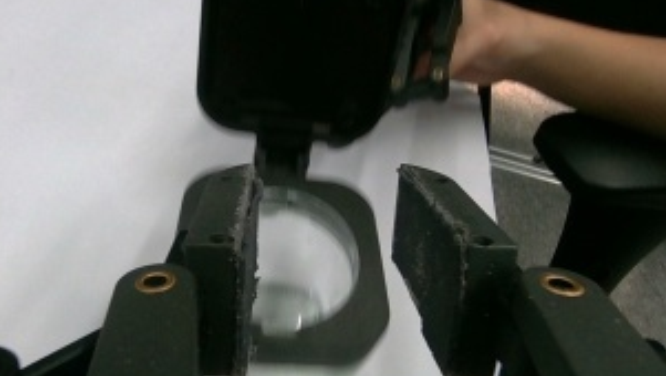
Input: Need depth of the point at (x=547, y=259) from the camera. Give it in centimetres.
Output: Around 121.0 cm.
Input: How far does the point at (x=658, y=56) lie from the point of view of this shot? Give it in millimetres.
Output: Close to 353 mm.
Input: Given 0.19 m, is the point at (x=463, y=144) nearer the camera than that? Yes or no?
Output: No.
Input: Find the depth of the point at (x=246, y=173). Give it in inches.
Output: Somewhere near 4.1 in.
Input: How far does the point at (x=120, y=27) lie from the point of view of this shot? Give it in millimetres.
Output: Around 375 mm.
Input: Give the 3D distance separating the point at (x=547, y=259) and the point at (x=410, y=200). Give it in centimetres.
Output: ~122.8 cm
